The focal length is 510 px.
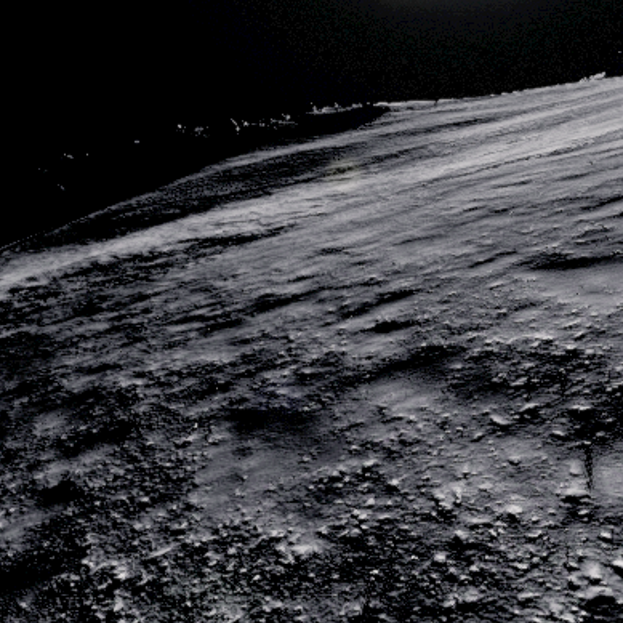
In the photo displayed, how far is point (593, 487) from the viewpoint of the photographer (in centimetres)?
315

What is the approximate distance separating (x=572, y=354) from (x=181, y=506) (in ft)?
11.9

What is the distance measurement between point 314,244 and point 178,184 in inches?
1654

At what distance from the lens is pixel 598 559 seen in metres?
2.74

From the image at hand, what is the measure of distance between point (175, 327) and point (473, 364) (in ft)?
22.7

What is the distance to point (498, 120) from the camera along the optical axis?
4391cm

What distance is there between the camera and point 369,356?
5880 mm

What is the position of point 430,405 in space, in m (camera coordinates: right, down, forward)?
(1.04, 0.81, 4.57)

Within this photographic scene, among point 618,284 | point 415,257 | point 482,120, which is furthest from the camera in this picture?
point 482,120

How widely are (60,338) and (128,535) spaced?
1014 cm

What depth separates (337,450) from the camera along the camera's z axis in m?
4.50

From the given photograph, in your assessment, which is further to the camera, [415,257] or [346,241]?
[346,241]

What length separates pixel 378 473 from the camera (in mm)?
4040

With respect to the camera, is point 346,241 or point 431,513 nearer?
point 431,513

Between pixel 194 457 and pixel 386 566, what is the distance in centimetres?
266

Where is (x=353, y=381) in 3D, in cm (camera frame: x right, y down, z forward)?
(44, 72, 548)

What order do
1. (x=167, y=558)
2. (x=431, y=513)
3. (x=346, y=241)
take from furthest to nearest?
(x=346, y=241) → (x=167, y=558) → (x=431, y=513)

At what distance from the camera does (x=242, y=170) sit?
4994 cm

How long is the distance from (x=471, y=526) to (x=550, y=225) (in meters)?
6.15

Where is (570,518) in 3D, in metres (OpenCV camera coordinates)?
(1.49, 1.17, 3.02)

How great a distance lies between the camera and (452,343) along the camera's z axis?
542 cm

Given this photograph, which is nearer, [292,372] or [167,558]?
[167,558]

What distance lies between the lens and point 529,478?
134 inches
